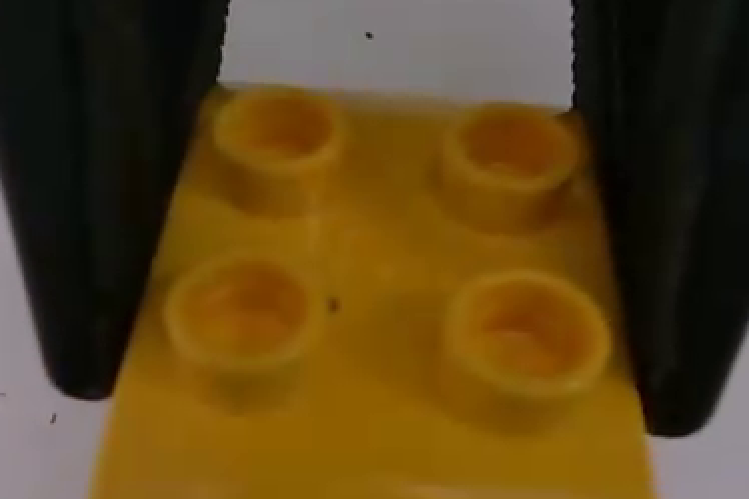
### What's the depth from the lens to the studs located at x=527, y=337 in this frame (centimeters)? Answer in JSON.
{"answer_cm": 5.0}

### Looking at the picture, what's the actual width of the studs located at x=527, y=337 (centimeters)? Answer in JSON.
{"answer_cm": 1.0}

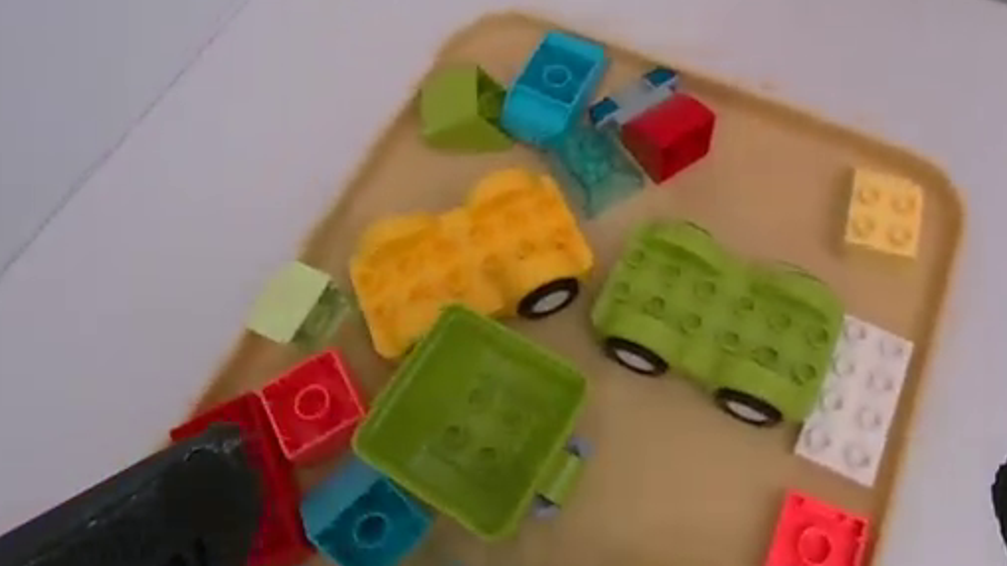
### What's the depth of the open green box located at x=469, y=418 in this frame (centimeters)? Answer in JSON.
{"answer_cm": 29.9}

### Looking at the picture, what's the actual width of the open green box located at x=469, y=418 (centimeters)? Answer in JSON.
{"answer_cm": 7.9}

